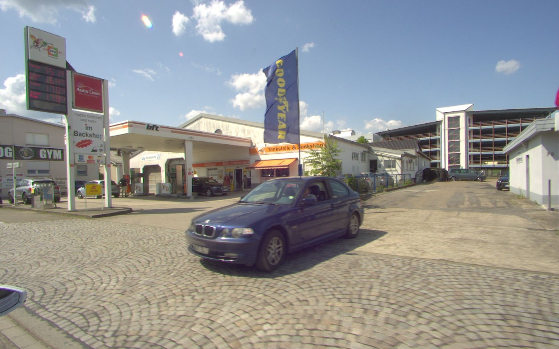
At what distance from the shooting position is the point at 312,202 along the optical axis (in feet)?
16.2

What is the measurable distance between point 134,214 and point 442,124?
240ft

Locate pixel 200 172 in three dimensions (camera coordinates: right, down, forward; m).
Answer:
(-8.90, -0.85, 31.93)

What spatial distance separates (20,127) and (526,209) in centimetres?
4134

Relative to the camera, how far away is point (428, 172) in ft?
145

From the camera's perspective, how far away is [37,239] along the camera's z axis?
23.7 feet

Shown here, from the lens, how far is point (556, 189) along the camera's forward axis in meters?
10.7

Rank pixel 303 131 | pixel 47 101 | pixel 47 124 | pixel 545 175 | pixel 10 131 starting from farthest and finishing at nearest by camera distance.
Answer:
pixel 47 124 → pixel 10 131 → pixel 303 131 → pixel 47 101 → pixel 545 175

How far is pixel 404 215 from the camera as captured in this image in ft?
34.2

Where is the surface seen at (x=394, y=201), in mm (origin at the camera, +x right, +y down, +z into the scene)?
(5848, 1062, 14655)

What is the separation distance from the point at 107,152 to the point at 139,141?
8.78 meters

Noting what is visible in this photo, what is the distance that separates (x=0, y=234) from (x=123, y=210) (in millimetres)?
4479

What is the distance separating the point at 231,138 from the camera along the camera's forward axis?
997 inches

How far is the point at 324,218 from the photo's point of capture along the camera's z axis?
17.5ft

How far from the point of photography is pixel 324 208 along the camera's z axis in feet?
17.7

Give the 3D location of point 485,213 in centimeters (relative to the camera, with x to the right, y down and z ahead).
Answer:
(755, 120, 1048)

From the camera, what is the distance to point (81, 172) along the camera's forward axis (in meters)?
43.2

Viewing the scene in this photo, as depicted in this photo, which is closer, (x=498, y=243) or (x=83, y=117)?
(x=498, y=243)

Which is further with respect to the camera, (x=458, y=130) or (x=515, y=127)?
(x=458, y=130)

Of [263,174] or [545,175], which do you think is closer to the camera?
[545,175]

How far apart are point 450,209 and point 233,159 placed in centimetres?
2127

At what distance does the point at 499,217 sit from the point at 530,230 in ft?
6.99

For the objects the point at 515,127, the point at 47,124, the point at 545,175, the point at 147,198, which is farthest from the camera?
the point at 515,127
